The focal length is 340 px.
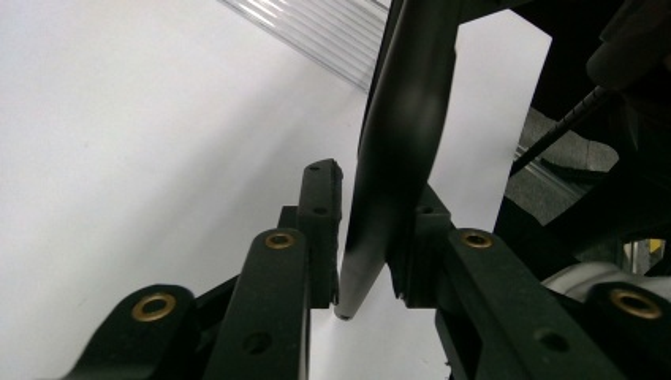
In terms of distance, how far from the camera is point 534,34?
410mm

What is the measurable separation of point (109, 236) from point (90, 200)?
24 millimetres

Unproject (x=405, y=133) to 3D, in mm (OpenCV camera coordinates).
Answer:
(13, -10, 61)

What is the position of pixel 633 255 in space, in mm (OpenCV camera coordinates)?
(1078, 239, 1220)

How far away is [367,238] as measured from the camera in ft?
0.263

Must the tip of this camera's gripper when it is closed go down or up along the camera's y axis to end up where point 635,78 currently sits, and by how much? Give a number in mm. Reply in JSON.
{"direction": "up", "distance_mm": 57}

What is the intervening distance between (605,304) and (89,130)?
0.249 meters

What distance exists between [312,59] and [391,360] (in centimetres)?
22.9

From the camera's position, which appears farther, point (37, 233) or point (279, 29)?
point (279, 29)

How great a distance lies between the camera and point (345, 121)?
0.875ft

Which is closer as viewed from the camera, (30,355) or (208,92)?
(30,355)

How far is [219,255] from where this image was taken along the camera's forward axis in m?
0.198

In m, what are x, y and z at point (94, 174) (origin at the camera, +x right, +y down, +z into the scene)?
(-0.138, -0.008, 0.195)

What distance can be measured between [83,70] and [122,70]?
2.2cm

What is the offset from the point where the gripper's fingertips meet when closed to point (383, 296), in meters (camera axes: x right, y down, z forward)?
(0.021, 0.062, 0.105)

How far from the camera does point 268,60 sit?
26.8cm

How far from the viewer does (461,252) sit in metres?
0.069

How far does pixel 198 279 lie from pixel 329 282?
13.4 cm

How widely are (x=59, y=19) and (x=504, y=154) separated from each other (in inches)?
14.03

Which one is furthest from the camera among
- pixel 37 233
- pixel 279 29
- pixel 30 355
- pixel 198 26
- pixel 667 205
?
pixel 667 205

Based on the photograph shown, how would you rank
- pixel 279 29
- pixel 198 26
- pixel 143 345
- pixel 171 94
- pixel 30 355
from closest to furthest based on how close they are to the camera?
pixel 143 345 < pixel 30 355 < pixel 171 94 < pixel 198 26 < pixel 279 29

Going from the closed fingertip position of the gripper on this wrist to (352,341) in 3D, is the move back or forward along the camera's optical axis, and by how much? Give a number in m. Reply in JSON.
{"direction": "forward", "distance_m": 0.088}

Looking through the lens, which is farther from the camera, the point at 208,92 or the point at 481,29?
the point at 481,29

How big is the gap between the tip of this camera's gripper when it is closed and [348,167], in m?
0.140

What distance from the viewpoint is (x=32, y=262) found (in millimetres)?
170

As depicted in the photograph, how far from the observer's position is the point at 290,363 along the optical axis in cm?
4.6

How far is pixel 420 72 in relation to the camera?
0.060 m
